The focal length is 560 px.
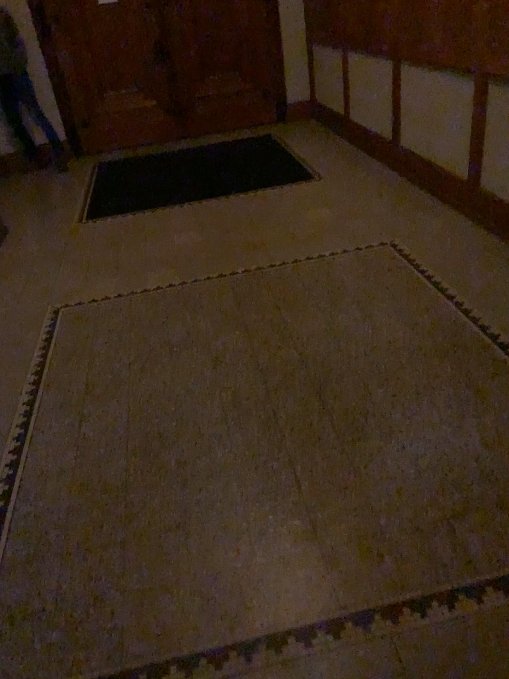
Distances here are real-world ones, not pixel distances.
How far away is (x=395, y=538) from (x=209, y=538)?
0.58m

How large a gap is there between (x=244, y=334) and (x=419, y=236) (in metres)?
1.46

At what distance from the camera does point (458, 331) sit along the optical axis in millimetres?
2584

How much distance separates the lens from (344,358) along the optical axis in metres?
2.53

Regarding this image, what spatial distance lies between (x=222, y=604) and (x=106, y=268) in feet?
8.72

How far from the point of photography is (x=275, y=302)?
305 cm

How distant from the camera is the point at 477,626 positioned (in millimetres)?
1431

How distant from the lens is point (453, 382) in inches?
89.8

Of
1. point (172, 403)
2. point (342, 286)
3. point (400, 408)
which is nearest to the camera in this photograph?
point (400, 408)

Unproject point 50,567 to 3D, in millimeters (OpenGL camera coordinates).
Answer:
(-638, -740, -1762)

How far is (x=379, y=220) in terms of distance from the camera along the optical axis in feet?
12.7

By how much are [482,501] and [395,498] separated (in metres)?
0.27

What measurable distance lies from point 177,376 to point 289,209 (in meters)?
2.16

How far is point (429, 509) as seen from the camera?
1.77 metres

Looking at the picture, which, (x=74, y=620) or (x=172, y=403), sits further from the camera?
(x=172, y=403)

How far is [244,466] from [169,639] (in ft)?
2.14

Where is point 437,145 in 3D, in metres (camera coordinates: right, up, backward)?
(1.30, 1.31, -3.94)

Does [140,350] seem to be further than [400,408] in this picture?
Yes

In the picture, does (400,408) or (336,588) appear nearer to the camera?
(336,588)

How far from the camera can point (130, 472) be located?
6.83 ft

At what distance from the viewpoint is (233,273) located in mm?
3441

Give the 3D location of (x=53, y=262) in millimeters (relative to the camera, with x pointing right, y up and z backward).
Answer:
(-1424, 495, -3986)

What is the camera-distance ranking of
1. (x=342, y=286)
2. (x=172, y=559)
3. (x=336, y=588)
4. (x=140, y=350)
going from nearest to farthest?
(x=336, y=588)
(x=172, y=559)
(x=140, y=350)
(x=342, y=286)
